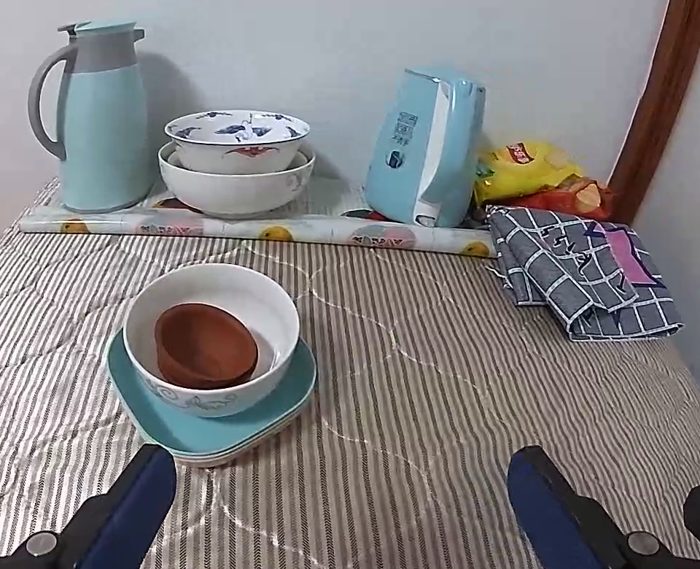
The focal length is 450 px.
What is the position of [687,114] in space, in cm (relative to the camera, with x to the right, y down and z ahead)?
(59.3, -31.7, 58.4)

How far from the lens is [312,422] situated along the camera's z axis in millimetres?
336

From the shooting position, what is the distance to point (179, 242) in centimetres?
48.9

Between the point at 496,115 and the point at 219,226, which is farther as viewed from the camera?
the point at 496,115

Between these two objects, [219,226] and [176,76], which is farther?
[176,76]

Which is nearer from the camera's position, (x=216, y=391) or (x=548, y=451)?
(x=216, y=391)

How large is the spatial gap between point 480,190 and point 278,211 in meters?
0.286

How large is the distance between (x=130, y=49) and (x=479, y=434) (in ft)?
1.871

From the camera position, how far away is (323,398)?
35.5 cm

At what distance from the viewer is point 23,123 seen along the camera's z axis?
0.538m

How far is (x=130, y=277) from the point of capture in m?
0.429

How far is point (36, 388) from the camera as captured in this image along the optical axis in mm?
302

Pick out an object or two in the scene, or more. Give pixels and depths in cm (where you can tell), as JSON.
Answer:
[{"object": "grey-and-white striped quilted tablecloth", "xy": [393, 505], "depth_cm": 28.7}, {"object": "pale blue thermos jug", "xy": [101, 118], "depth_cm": 45.1}, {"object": "navy checked cloth", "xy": [582, 273]}, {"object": "white bowl", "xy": [267, 316], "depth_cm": 33.1}]

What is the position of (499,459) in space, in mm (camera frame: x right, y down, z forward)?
(124, 142, 336)

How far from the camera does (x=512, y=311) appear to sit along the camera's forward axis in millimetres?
496

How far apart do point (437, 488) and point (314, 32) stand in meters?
0.578

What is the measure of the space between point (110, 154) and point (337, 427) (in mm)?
422

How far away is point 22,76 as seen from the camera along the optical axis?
49.4 cm
